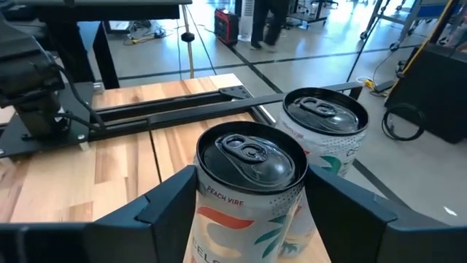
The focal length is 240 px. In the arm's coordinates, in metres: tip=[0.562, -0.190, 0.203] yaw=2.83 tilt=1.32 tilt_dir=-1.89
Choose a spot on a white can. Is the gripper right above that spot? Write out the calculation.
White can: pixel (252, 191)
Going straight down, the gripper lands at: (253, 173)
Gap right in the picture: about -0.002 m
Gap up in the picture: about -0.015 m
Picture right, in the arm's axes = (cos(yaw), sin(yaw)) = (cos(2.83), sin(2.83)) = (-0.952, 0.307)
Picture up, in the arm's axes = (-sin(yaw), cos(yaw)) = (-0.307, -0.952)
Move = gap right * picture right + gap up * picture up = -0.002 * (-0.952, 0.307) + (-0.015) * (-0.307, -0.952) = (0.007, 0.014) m
Goal = tip + move = (0.562, -0.190) + (0.007, 0.014) = (0.569, -0.176) m
Length of the move = sqrt(0.007^2 + 0.014^2) = 0.016 m
Lined up (within 0.02 m)? 0.016 < 0.02, so yes
